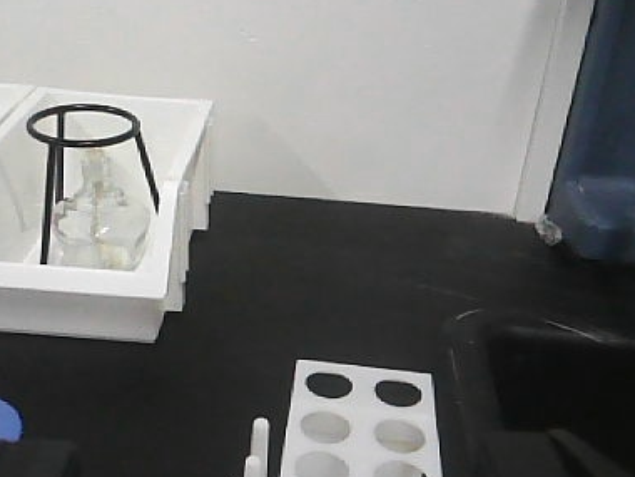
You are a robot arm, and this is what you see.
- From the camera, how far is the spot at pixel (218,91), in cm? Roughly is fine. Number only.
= 78
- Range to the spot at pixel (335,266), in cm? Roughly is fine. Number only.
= 71
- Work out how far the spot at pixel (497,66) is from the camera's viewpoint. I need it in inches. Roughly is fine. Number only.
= 30
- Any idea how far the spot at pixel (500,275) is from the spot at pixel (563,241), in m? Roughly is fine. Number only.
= 0.08
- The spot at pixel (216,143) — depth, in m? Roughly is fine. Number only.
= 0.81
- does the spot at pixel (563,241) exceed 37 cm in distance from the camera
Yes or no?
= Yes
